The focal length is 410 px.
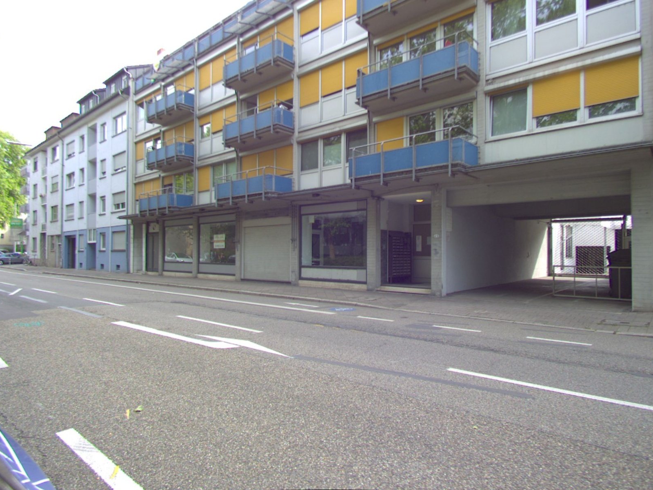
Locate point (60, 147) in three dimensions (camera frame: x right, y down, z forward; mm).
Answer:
(-25515, -9086, 39318)

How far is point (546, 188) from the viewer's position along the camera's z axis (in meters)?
11.4

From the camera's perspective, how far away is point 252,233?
1951cm

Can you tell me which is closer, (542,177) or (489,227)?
(542,177)

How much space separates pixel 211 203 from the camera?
65.4ft

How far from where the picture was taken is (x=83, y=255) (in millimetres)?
34456

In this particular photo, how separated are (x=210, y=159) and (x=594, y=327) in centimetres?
1899

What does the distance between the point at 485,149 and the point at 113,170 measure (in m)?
28.0

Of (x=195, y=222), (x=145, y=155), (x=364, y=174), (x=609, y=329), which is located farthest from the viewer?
(x=145, y=155)

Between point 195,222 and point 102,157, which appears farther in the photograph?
point 102,157

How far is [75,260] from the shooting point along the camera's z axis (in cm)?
3887

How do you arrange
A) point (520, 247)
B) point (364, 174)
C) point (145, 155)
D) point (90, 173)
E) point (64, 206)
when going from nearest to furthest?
1. point (364, 174)
2. point (520, 247)
3. point (145, 155)
4. point (90, 173)
5. point (64, 206)

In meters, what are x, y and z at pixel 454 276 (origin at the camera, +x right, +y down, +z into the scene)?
(4.30, 1.03, 13.66)

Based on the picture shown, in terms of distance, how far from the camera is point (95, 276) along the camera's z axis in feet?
91.5

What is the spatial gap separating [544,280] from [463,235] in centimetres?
895

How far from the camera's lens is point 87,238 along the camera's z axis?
34159mm

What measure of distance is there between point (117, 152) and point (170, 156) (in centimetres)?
995

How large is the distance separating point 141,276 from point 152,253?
1.80 m

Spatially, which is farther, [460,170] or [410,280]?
[410,280]

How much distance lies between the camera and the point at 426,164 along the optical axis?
38.3 ft

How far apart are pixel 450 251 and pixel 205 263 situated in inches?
546

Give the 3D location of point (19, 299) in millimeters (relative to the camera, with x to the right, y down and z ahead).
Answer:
(-10235, 1749, 13701)

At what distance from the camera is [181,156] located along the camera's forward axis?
2224 cm
